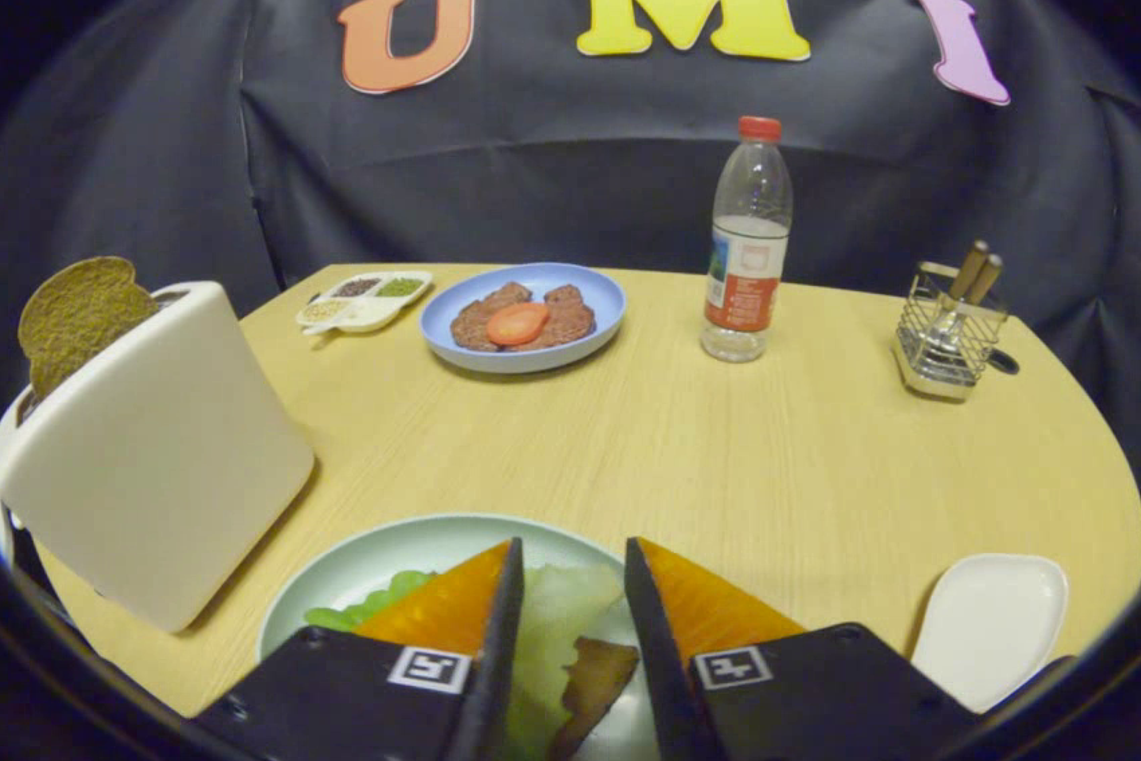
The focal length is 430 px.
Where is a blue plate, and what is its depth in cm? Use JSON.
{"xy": [540, 277], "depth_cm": 52.5}
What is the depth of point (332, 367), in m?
0.421
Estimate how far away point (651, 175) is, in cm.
61.7
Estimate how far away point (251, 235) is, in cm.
74.5
